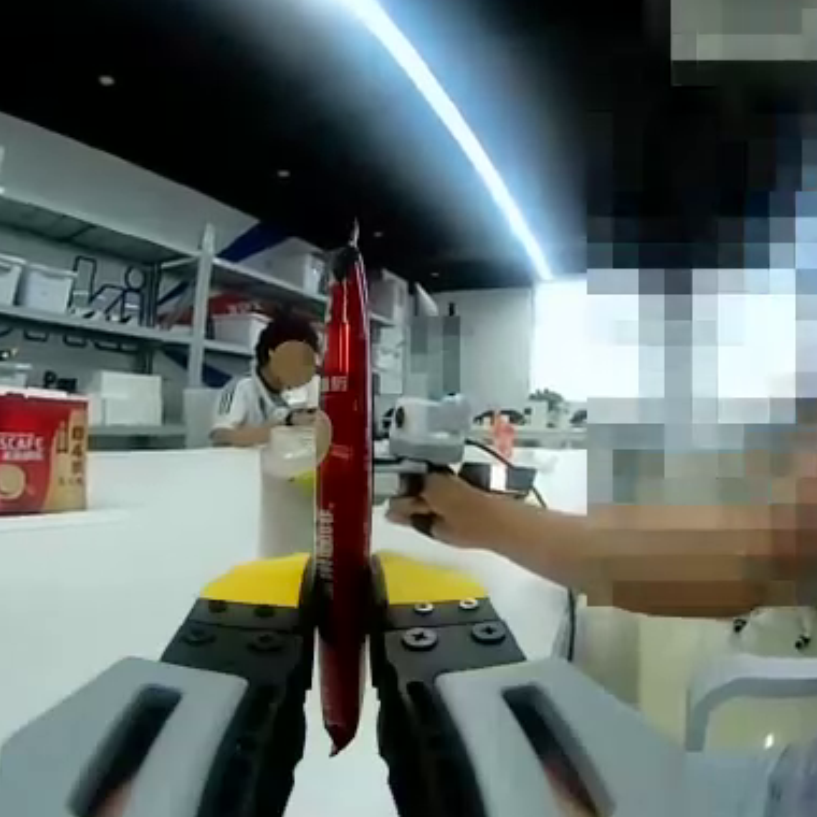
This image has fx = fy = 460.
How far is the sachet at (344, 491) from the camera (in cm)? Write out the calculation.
True span ≈ 1.2 cm
Endpoints: (316, 491), (370, 492)
Span in the image = √((370 - 316)² + (492 - 491)²) = 54 px
Depth = focal length · true span / span in the image = 460 · 1.2 / 54 = 10.2 cm
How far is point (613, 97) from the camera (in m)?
2.231
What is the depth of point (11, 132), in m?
2.014
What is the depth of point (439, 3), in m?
1.768
